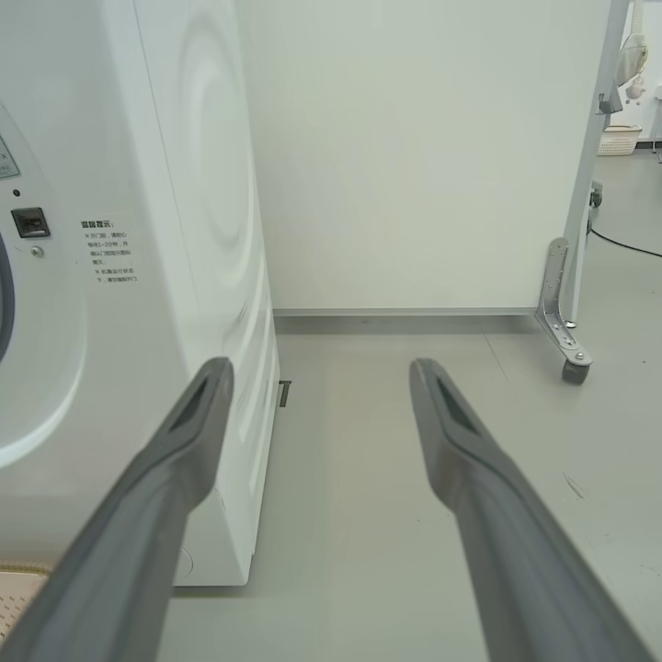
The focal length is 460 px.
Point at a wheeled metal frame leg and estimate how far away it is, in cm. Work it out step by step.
Pixel: (575, 370)
Edge pixels: (547, 258), (572, 382)
Apparent size = sqrt((572 - 547)^2 + (382 - 258)^2) = 126 px
Physical size ≈ 24.4 cm
Distance = focal length * physical size / apparent size = 460 * 24.4 / 126 = 89.1 cm
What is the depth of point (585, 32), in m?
0.679
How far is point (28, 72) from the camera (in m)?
0.250
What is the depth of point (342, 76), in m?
0.743
